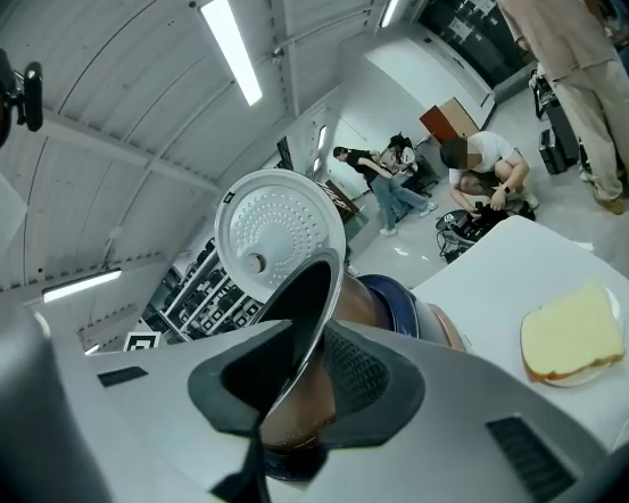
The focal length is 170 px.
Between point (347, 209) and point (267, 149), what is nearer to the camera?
point (267, 149)

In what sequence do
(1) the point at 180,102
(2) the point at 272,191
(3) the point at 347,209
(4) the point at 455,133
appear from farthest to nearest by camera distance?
(3) the point at 347,209 > (4) the point at 455,133 > (1) the point at 180,102 > (2) the point at 272,191

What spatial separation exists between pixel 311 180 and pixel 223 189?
3238 millimetres

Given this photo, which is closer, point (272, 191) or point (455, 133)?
point (272, 191)

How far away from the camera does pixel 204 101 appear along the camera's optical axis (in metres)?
1.268

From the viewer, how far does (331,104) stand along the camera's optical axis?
3.140 metres

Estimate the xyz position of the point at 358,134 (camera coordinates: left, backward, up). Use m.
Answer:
(-1.085, -3.499, 2.764)

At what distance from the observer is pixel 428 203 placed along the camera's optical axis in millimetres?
2206

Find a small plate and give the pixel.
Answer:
[617,316]

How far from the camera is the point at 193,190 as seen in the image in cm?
245.6

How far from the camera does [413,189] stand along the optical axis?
2.567 metres

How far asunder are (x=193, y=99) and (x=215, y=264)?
8.367 ft

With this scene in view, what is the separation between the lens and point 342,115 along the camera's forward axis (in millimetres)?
3269

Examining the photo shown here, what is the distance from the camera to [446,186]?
205.6 cm

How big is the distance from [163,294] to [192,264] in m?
2.202

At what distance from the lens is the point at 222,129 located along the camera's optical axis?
1872 mm

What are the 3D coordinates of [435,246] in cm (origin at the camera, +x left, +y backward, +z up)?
(-124.4, -157.4, 3.1)

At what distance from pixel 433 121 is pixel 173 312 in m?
5.712
